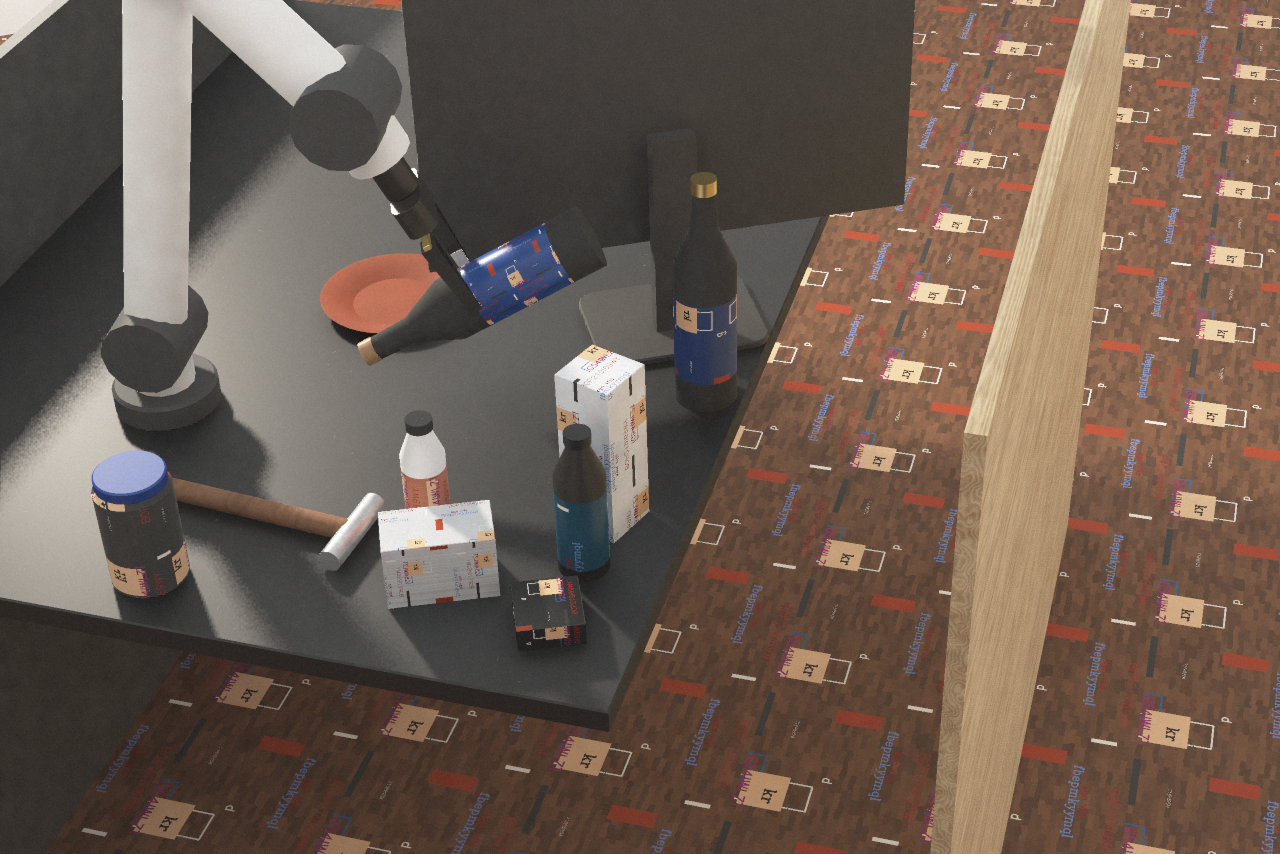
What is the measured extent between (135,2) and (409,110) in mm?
980

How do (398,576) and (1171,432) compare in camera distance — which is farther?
(1171,432)

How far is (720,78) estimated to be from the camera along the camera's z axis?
2.490 meters

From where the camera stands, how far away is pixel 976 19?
5.348 m

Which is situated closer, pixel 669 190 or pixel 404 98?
pixel 669 190

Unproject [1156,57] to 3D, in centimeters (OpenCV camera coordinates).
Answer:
(127.2, -91.0, 514.9)

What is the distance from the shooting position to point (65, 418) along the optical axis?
2.552 metres

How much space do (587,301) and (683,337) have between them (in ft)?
0.895

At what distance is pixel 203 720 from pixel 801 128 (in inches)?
57.94

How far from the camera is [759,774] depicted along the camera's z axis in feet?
10.614

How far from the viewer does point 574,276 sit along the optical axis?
2379 millimetres

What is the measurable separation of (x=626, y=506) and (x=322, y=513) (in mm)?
343

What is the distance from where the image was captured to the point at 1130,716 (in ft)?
10.874

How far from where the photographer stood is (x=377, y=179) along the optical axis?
2.287 metres

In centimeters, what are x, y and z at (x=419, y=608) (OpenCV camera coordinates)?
(-23.7, 19.5, 225.1)

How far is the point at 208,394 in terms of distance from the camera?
2.532 meters

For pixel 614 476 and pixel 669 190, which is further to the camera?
pixel 669 190

